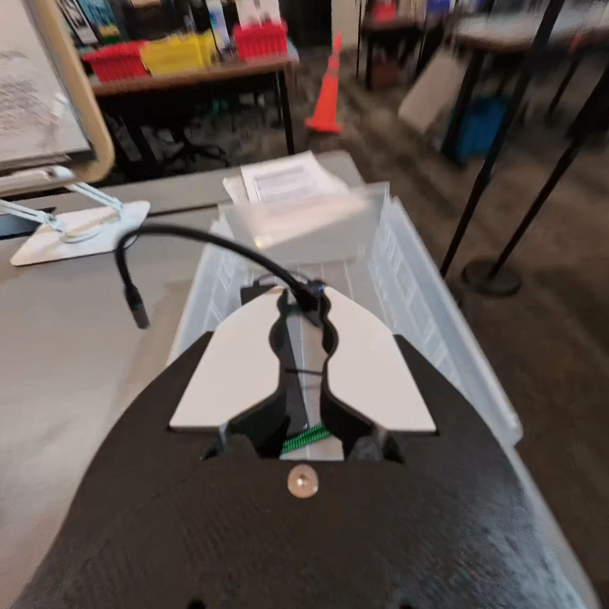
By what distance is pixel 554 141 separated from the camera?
204.4 centimetres

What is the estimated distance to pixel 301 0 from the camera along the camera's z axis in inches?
183.00

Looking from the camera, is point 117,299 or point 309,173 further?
point 309,173

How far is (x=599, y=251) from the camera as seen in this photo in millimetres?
1276

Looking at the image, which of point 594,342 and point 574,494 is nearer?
point 574,494

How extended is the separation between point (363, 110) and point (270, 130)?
114.7 cm

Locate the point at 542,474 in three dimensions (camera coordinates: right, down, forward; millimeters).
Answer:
(707, 507, 760)

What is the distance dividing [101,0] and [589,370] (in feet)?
14.029

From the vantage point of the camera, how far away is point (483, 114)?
1.983m

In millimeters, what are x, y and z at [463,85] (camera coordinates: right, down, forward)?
(1090, -1506, 1755)

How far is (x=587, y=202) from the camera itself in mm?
1526

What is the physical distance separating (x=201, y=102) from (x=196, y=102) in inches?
1.12

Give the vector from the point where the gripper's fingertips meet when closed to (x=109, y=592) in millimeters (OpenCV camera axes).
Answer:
(-28, 49, -108)

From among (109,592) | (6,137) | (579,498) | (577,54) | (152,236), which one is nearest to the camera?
(109,592)

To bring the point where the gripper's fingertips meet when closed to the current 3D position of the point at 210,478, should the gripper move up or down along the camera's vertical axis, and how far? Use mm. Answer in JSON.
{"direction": "down", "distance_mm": 41}

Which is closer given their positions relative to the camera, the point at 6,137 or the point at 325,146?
the point at 6,137

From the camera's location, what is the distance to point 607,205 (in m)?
1.489

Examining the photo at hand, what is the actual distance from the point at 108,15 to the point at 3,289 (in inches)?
129.27

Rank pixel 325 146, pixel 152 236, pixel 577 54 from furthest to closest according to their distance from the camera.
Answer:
pixel 325 146, pixel 577 54, pixel 152 236

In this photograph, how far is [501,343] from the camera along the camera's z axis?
3.370 ft

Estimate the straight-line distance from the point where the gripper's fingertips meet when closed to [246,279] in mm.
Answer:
243

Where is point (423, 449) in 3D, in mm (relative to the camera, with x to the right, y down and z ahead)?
(28, 34, 60)

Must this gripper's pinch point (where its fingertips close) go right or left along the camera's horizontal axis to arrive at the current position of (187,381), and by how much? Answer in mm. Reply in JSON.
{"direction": "left", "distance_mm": 34}

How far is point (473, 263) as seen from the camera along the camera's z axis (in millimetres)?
1276

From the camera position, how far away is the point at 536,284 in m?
1.188

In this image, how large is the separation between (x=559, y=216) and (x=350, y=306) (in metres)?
2.053

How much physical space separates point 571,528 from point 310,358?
3.190 ft
